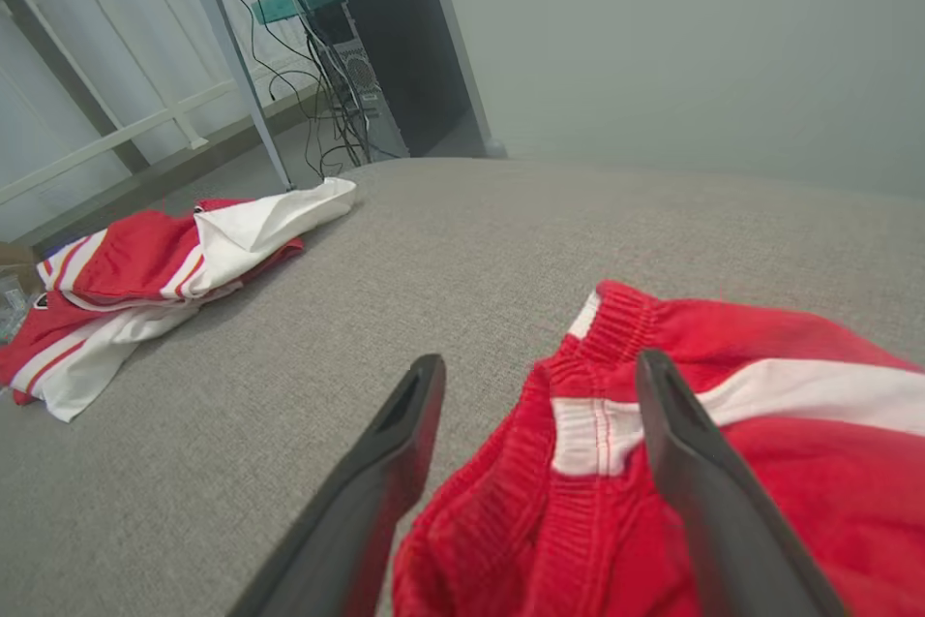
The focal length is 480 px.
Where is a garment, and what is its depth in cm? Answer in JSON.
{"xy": [132, 278], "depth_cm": 28.6}
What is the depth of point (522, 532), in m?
0.14
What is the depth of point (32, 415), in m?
0.31
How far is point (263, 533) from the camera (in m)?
0.19
